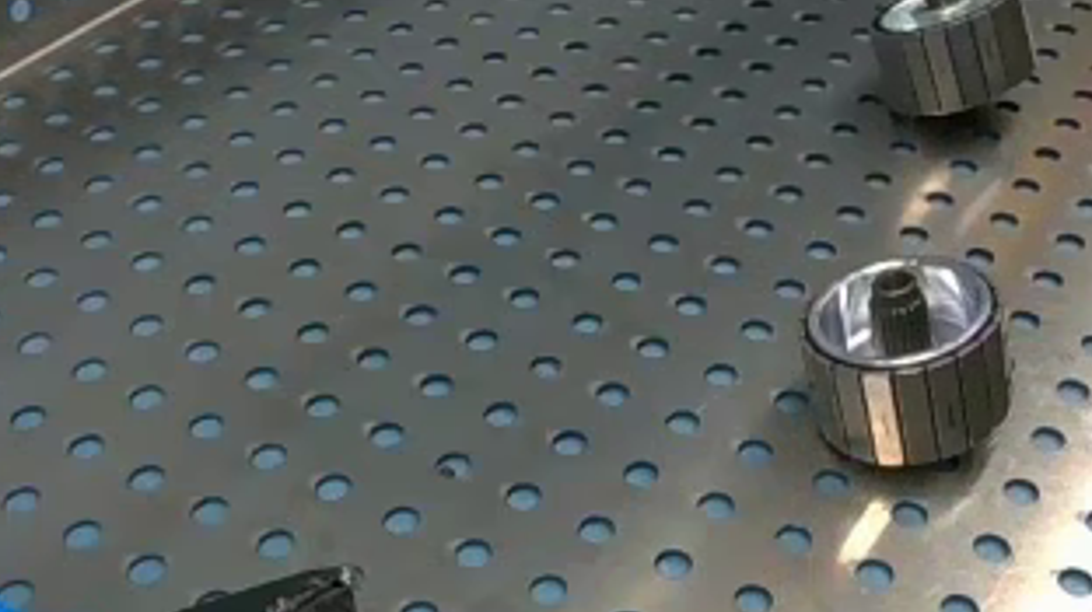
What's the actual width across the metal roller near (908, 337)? 3.3 cm
